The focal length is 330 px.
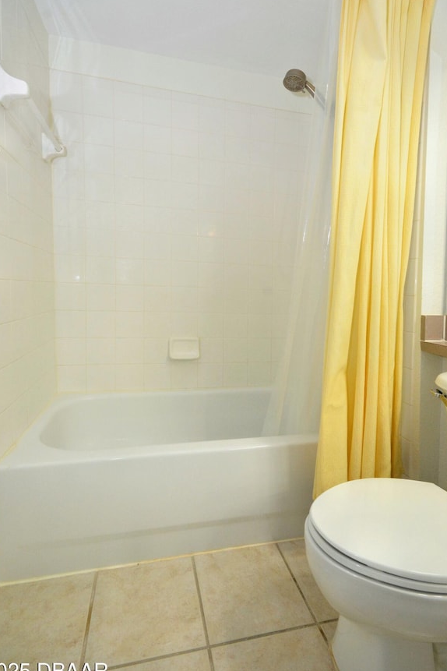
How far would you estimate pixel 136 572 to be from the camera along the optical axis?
46.1 inches

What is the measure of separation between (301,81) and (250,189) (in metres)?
0.79

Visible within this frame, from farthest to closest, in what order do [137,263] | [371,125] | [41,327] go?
[137,263], [41,327], [371,125]

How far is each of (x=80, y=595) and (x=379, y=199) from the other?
5.36 ft

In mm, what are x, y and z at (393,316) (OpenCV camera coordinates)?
(610, -68, 1201)

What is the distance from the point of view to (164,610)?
1.03 meters

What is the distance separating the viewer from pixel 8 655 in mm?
875

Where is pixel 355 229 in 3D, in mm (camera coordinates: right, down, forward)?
(441, -356, 1112)

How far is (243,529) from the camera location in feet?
4.24

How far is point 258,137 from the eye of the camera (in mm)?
2013

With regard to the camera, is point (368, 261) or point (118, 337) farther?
point (118, 337)

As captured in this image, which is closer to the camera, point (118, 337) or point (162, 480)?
point (162, 480)

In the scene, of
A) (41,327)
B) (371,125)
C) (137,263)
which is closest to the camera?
(371,125)

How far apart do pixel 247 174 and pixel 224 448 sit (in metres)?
1.62

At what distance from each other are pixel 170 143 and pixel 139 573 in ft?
6.77

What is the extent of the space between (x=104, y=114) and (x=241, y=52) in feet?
2.65

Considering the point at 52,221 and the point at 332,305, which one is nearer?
the point at 332,305

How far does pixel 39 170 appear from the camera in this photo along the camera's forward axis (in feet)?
5.04

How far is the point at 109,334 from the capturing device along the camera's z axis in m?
1.88

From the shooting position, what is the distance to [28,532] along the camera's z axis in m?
1.09

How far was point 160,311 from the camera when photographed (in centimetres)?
194

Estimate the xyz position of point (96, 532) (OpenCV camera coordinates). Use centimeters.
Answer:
(-44, 68, 115)

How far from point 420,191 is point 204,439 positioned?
5.25 ft
